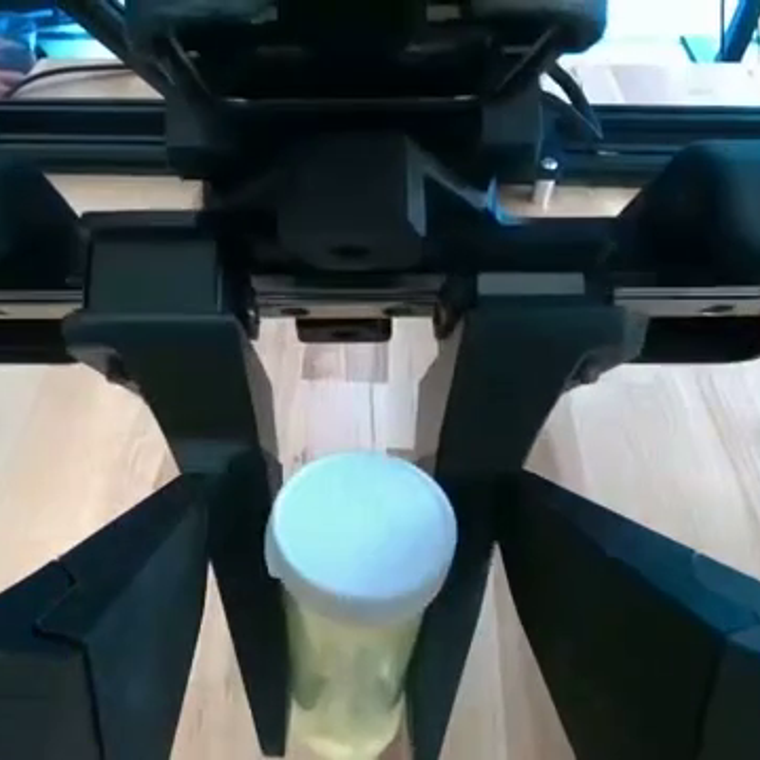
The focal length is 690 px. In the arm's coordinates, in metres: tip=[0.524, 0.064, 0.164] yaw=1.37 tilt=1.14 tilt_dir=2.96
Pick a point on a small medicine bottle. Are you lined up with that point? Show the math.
Small medicine bottle: pixel (362, 528)
Where the gripper would land if lowered vertically: (365, 500)
Offset right in the image ≈ -0.002 m
Offset up in the image ≈ -0.012 m
Image right, in the arm's axes = (cos(yaw), sin(yaw)) = (cos(1.37), sin(1.37)) = (0.199, 0.980)
Image up, in the arm's axes = (-sin(yaw), cos(yaw)) = (-0.980, 0.199)
Move = offset right · image right + offset up · image up = -0.002 · (0.199, 0.980) + (-0.012) · (-0.980, 0.199) = (0.011, -0.004) m
New position = tip + move = (0.524, 0.064) + (0.011, -0.004) = (0.535, 0.060) m
Distance to move = √(0.011² + (-0.004)²) = 0.012 m
Lined up (within 0.02 m)? 0.012 < 0.02, so yes
